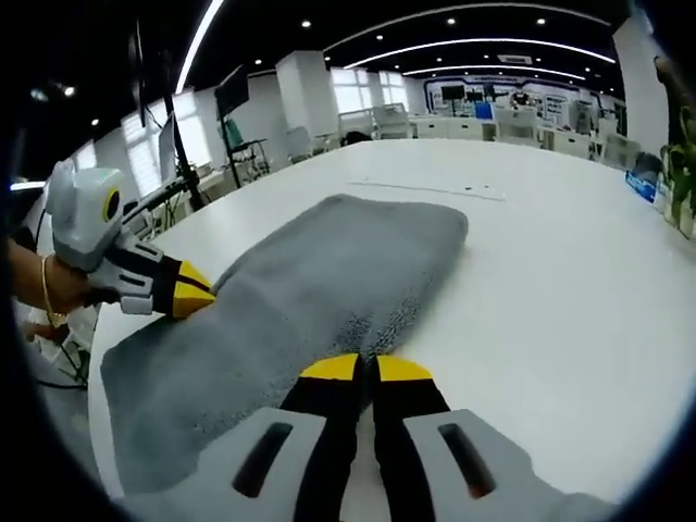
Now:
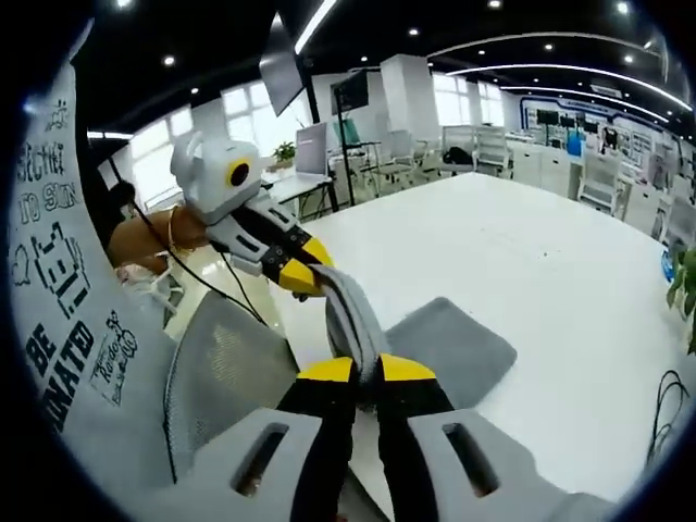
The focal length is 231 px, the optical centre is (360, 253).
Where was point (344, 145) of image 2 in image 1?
[229, 150]
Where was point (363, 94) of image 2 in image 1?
[243, 90]
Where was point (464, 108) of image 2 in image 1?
[366, 98]
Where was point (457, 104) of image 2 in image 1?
[357, 96]
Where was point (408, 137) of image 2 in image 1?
[305, 134]
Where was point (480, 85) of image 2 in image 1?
[381, 74]
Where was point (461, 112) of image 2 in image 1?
[363, 103]
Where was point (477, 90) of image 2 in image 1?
[378, 80]
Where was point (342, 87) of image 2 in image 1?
[222, 88]
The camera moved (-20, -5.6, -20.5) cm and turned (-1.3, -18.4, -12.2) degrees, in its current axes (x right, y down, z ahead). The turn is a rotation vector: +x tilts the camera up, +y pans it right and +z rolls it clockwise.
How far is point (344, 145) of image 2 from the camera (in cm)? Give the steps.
Match in image 1: (229, 150)
Lens distortion: too large to triangulate
Depth ≈ 193.3 cm
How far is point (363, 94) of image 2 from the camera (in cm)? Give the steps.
Match in image 1: (243, 90)
Lens distortion: too large to triangulate
Depth ≈ 161.4 cm
